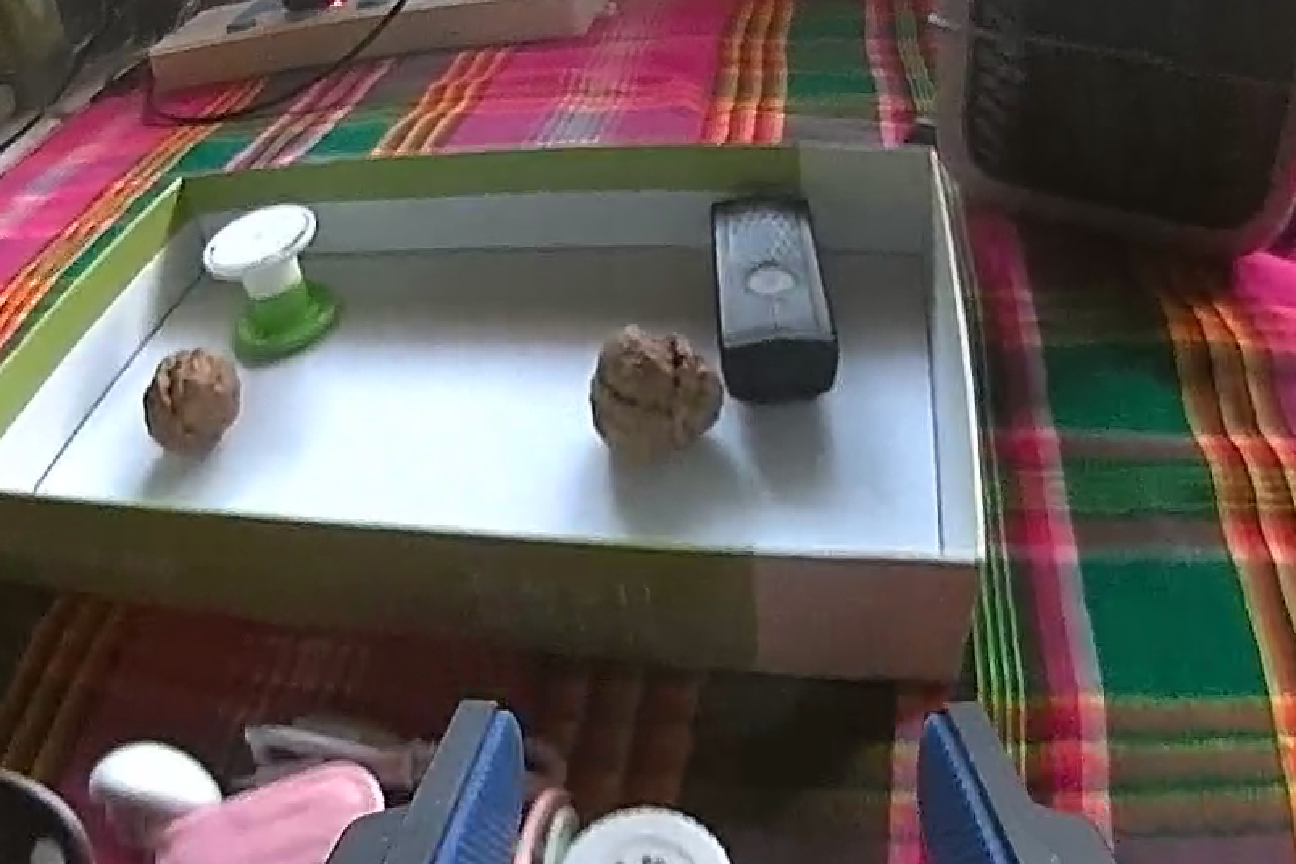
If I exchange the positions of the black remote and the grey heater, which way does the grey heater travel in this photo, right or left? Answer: left
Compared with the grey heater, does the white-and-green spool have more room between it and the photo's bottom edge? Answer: no
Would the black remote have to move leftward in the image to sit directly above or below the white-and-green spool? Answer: yes
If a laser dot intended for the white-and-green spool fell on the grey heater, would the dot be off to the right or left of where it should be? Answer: right
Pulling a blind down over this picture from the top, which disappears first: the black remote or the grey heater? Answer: the grey heater
